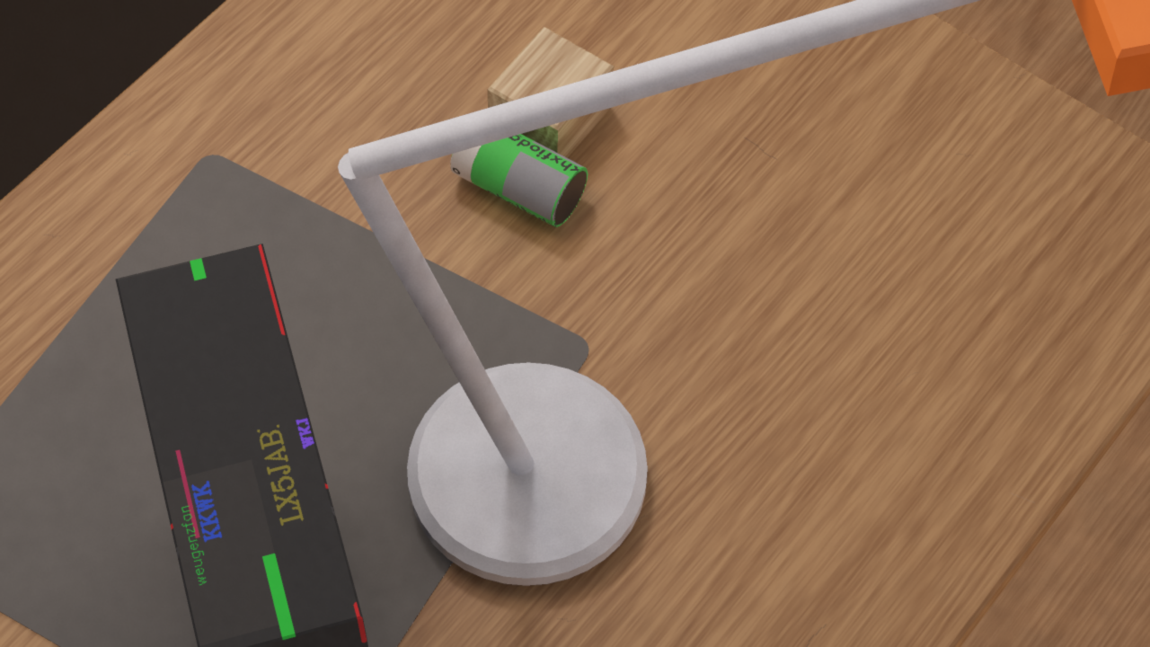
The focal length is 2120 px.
Judging from the image, how far is pixel (470, 326) from the battery @ (525, 176)?
(a) 13 cm
(b) 22 cm
(c) 8 cm
Answer: c
Depth to the battery @ (525, 176), please.
(a) 18 cm
(b) 32 cm
(c) 104 cm
(d) 58 cm
Answer: c
Pixel (948, 340) is less than 40 cm from camera, true?
(a) Yes
(b) No
Answer: b
How far off is pixel (505, 542) from whoever took this picture?
(a) 95 cm
(b) 183 cm
(c) 50 cm
Answer: a
Please verify whether the lens is less than 67 cm from pixel (786, 188).
(a) Yes
(b) No
Answer: b
What is the depth value of pixel (559, 29)?
(a) 227 cm
(b) 112 cm
Answer: b
Distance from pixel (505, 542) to pixel (786, 188)?
(a) 25 cm
(b) 13 cm
Answer: a
Determine the distance from pixel (559, 29) to pixel (478, 591).
(a) 15 cm
(b) 71 cm
(c) 155 cm
(d) 32 cm
Answer: d
